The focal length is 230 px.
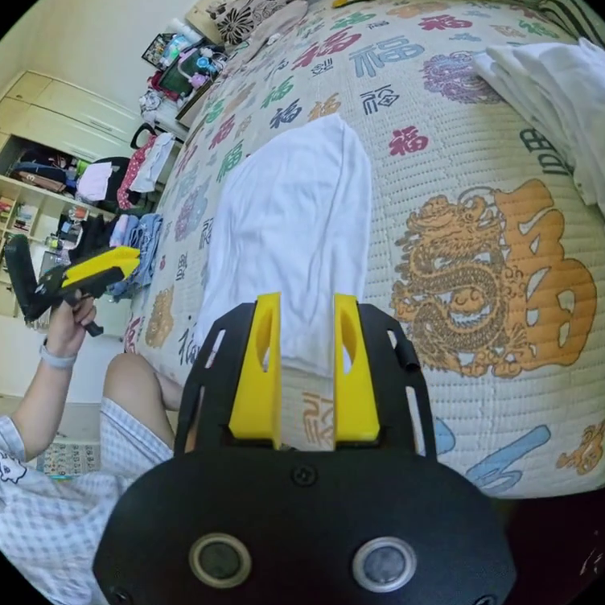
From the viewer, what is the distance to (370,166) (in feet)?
0.729

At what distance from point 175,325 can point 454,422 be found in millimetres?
507

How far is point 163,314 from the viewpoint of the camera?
1.679 ft

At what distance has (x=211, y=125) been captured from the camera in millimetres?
649

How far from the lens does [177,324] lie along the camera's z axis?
0.446 metres

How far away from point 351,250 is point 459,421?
181 mm

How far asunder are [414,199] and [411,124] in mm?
110

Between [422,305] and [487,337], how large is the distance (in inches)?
2.32

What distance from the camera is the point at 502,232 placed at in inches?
5.30

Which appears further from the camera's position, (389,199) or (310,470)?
(389,199)

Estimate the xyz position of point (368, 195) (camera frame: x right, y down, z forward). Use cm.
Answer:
(7.0, -11.5, 22.0)

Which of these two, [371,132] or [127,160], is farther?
[127,160]

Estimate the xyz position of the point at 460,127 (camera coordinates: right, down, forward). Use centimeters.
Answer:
(16.8, -18.4, 15.8)

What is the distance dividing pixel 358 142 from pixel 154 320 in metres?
0.622

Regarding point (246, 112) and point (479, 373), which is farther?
point (246, 112)

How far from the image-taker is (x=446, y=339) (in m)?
0.155

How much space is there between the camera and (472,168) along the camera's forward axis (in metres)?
0.152

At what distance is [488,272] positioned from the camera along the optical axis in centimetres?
14.0

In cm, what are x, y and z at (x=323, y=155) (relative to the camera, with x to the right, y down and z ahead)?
(2.8, -19.5, 26.3)

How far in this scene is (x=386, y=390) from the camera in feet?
0.227

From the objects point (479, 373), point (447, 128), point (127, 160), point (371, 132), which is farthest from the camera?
point (127, 160)

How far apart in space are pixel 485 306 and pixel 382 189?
0.497 feet

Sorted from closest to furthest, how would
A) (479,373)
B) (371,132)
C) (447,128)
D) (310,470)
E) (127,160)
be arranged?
(310,470) → (479,373) → (447,128) → (371,132) → (127,160)
